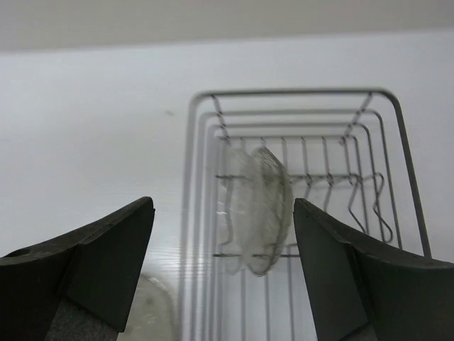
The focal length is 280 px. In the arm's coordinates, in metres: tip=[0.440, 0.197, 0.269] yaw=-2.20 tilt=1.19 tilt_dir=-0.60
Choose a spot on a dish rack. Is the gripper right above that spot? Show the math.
Dish rack: at (330, 138)
Going straight down, the gripper lands at: (238, 234)
Error right in the picture ≈ 0.140 m
Error up in the picture ≈ 0.154 m
Picture right, in the arm's axes = (cos(yaw), sin(yaw)) = (cos(-2.20), sin(-2.20)) = (-0.589, -0.808)
Picture up, in the arm's axes = (-sin(yaw), cos(yaw)) = (0.808, -0.589)
Move = error right * picture right + error up * picture up = 0.140 * (-0.589, -0.808) + 0.154 * (0.808, -0.589) = (0.042, -0.204) m
Target = tip + move = (0.440, 0.197) + (0.042, -0.204) = (0.482, -0.007) m
Length of the move = sqrt(0.042^2 + (-0.204)^2) = 0.208 m
Lined up (within 0.02 m)? 0.208 >= 0.02, so no
